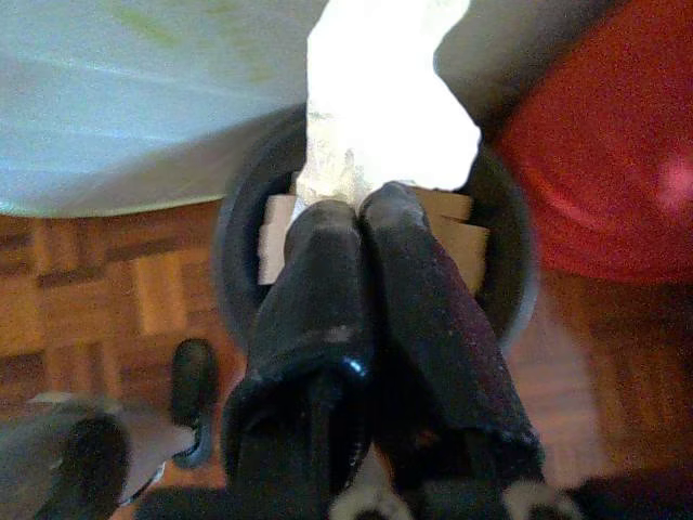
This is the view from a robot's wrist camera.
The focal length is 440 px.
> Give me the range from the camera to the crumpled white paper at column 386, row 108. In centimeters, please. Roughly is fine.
~11 cm
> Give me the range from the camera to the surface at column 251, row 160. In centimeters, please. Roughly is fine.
~38 cm
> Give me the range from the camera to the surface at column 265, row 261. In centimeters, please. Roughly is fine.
~43 cm
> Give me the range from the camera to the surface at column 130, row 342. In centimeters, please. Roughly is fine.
~68 cm
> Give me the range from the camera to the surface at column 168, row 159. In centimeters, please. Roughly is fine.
~49 cm
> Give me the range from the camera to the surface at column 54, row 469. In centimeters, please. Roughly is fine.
~29 cm
